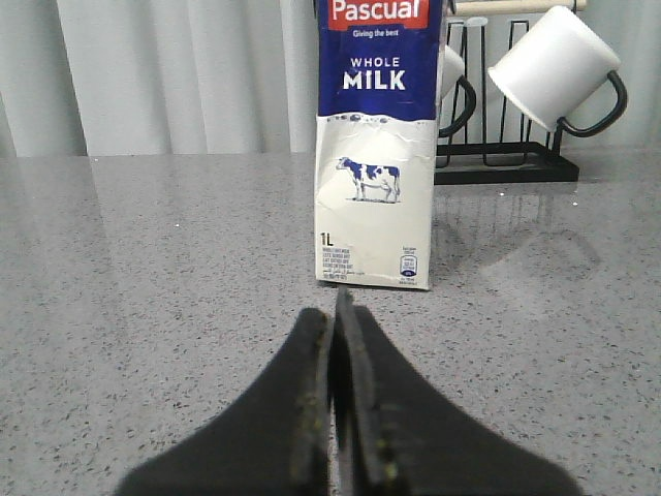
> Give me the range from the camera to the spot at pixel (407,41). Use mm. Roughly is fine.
~274 mm.
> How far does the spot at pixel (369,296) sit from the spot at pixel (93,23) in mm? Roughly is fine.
~551 mm.
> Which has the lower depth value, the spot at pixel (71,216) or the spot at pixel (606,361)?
The spot at pixel (606,361).
